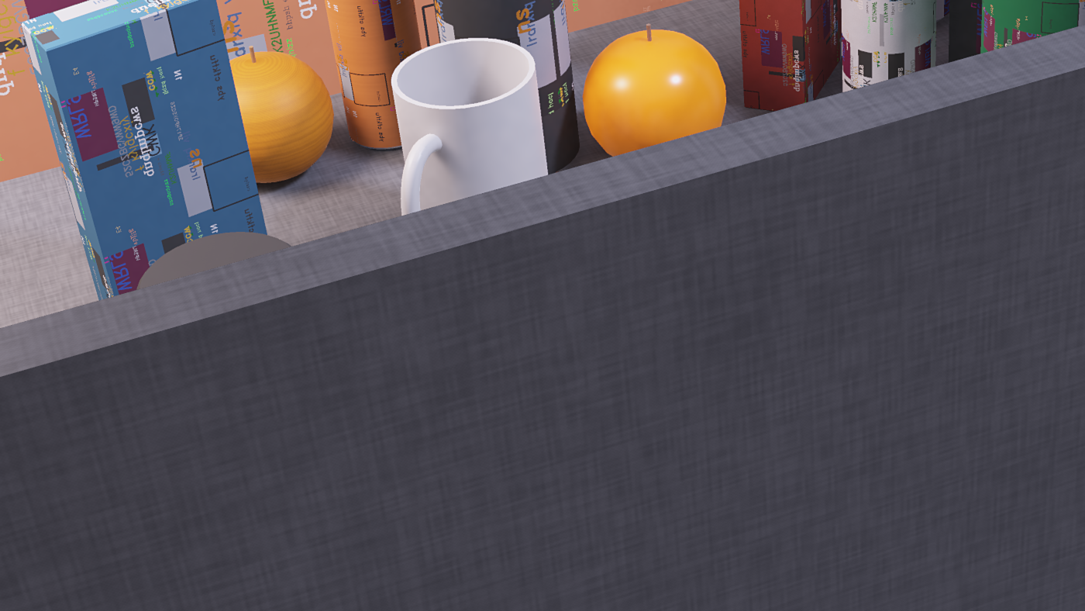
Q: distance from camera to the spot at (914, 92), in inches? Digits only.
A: 20.3
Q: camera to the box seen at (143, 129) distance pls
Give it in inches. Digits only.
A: 40.1
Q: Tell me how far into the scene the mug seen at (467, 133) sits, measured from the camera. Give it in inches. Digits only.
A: 41.1
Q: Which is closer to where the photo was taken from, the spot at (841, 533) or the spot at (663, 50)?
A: spot at (841, 533)
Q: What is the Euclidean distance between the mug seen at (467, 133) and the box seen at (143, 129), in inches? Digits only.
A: 6.6
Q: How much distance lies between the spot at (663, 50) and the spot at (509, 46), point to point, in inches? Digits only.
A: 4.0
